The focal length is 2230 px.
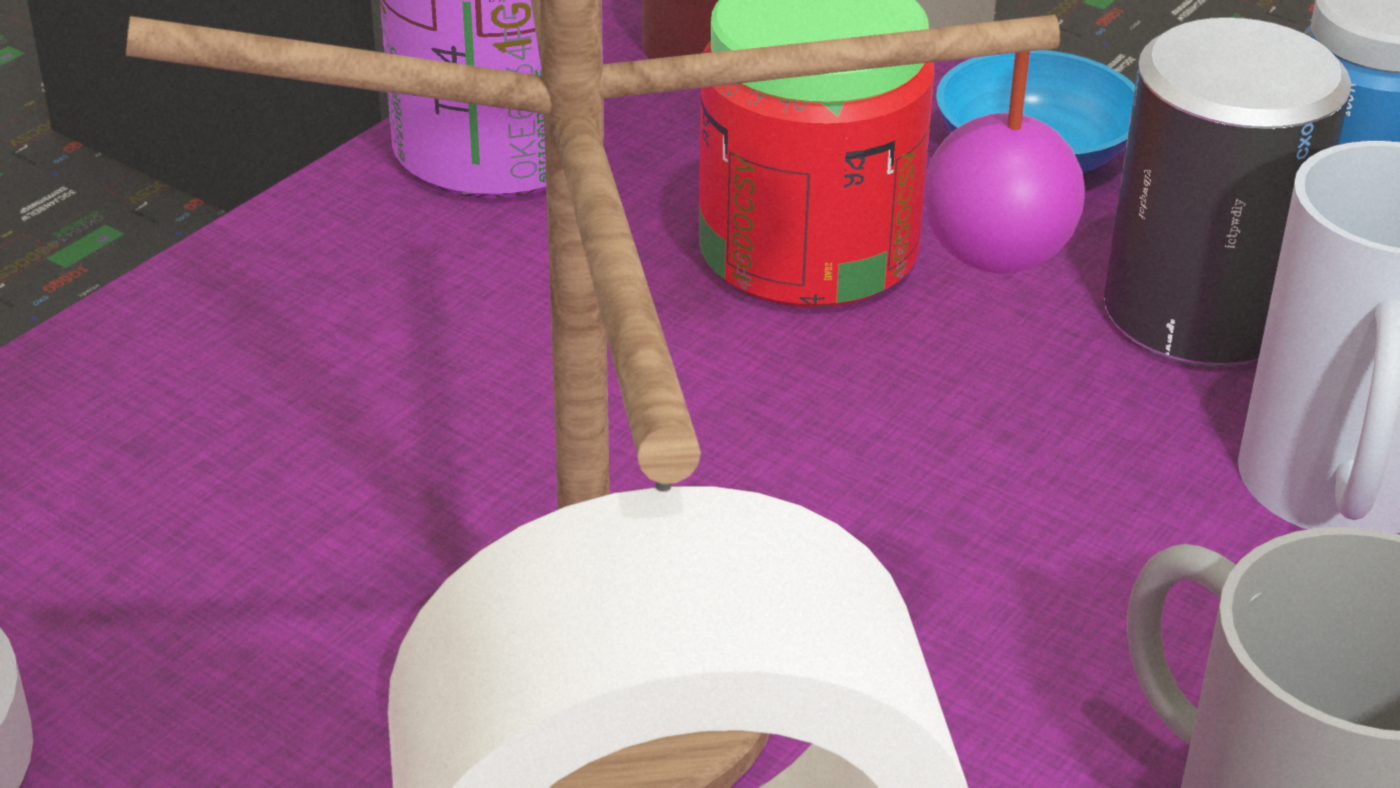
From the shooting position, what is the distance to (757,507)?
1.333 feet

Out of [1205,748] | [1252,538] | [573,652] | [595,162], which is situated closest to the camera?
[573,652]

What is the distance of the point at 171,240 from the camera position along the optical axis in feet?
8.291

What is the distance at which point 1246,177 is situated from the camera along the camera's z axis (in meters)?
0.775

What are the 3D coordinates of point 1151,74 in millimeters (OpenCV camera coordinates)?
(159, -112, 785)

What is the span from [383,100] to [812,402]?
2.051 meters

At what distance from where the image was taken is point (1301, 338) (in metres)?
0.723

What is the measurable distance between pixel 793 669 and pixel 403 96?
56.9 centimetres

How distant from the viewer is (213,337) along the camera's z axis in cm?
83.8

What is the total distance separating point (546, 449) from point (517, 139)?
0.536 ft

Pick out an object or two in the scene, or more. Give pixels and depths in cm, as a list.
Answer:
- mug (1301, 641): 63.0 cm
- jar (814, 158): 81.0 cm

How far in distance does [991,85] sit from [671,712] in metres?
0.636

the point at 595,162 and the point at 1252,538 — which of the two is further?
the point at 1252,538

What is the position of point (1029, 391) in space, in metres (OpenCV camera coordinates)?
(0.121, -0.001, 0.817)

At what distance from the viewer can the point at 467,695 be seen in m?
0.385

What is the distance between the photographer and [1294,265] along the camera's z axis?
2.354ft

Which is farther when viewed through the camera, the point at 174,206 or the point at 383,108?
the point at 383,108

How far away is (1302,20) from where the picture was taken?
2.976 metres
